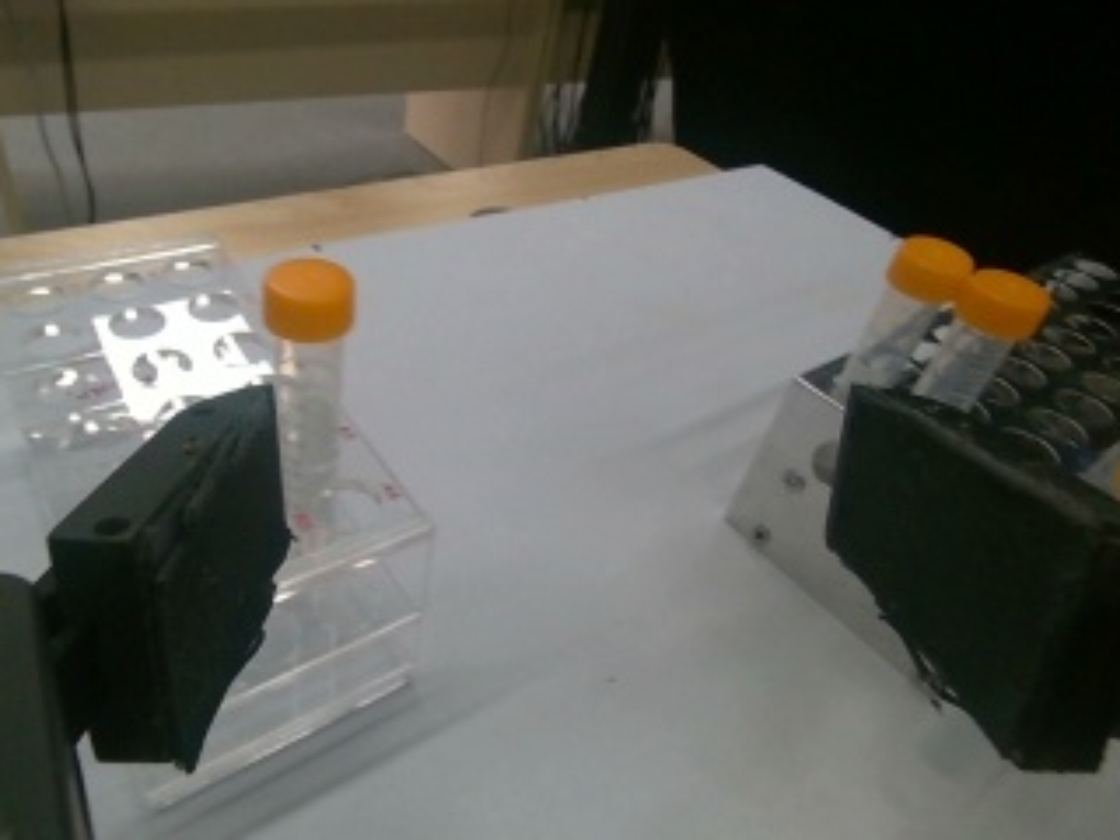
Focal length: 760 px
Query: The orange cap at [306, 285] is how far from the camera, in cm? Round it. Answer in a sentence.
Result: The orange cap at [306, 285] sits about 17 cm away.
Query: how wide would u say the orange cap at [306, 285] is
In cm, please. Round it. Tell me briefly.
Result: About 2 cm.
